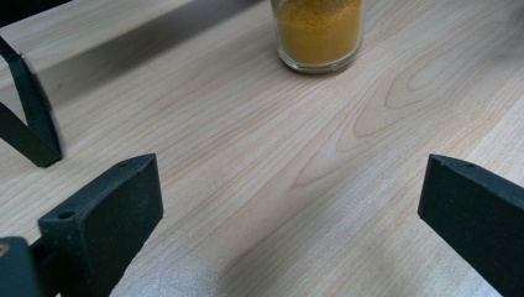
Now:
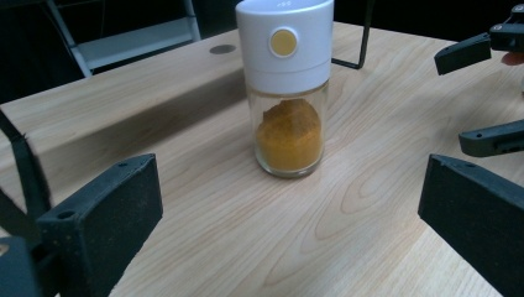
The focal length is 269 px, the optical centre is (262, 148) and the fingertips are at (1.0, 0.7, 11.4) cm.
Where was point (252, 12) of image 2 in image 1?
out of view
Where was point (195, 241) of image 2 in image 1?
[210, 148]
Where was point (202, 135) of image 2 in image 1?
[213, 40]
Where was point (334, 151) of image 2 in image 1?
[374, 45]
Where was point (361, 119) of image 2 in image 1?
[407, 9]
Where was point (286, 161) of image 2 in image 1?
[315, 48]
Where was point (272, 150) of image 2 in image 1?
[298, 34]
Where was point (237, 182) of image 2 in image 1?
[257, 84]
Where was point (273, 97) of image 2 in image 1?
out of view
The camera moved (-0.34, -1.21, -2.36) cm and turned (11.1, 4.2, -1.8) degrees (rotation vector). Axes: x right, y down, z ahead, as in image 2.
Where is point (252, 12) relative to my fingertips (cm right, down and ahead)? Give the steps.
In image 1: out of view, so can't triangulate
Depth by eye ≈ 18.9 cm
Right of the camera = (x - centre x) · depth / focal length = (252 - 262) · 18.9 / 269 = -0.7 cm
Down from the camera = (y - centre y) · depth / focal length = (12 - 148) · 18.9 / 269 = -9.6 cm
Offset = (right, down, depth) - fingertips = (-0.7, -9.6, 18.9) - (1.0, 0.7, 11.4) = (-1.7, -10.3, 7.5) cm
Between the fingers? no
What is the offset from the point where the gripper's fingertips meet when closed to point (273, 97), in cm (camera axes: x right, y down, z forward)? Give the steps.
In image 1: out of view, so can't triangulate
Depth by eye ≈ 22.3 cm
Right of the camera = (x - centre x) · depth / focal length = (273 - 262) · 22.3 / 269 = 0.9 cm
Down from the camera = (y - centre y) · depth / focal length = (97 - 148) · 22.3 / 269 = -4.2 cm
Offset = (right, down, depth) - fingertips = (0.9, -4.2, 22.3) - (1.0, 0.7, 11.4) = (-0.1, -4.9, 10.9) cm
Between the fingers? no
